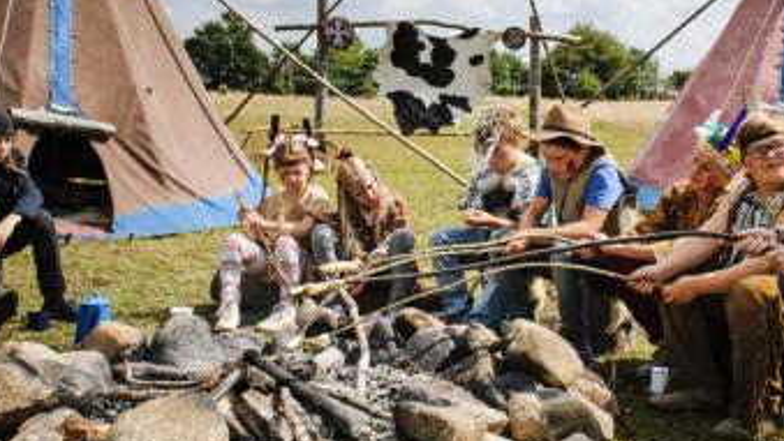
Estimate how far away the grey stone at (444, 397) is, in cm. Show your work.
Edge pixels: (394, 386), (508, 421)
Real span ≈ 39.1 cm
Span in the image = √((508 − 394)² + (421 − 386)²) = 119 px
Focal length ≈ 920 px
Distance from the camera = focal length × real span / span in the image = 920 × 39.1 / 119 = 302.3 cm
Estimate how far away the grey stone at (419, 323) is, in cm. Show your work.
Edge pixels: (395, 332), (443, 322)
Real span ≈ 21.5 cm
Span in the image = √((443 − 395)² + (332 − 322)²) = 49 px
Distance from the camera = focal length × real span / span in the image = 920 × 21.5 / 49 = 403.7 cm
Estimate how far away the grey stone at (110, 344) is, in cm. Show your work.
Edge pixels: (82, 341), (146, 341)
Real span ≈ 25.5 cm
Span in the image = 146 − 82 = 64 px
Distance from the camera = focal length × real span / span in the image = 920 × 25.5 / 64 = 366.6 cm
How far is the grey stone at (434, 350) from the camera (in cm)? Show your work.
Edge pixels: (405, 347), (456, 347)
Real span ≈ 20.4 cm
Span in the image = 456 − 405 = 51 px
Distance from the camera = focal length × real span / span in the image = 920 × 20.4 / 51 = 368.0 cm
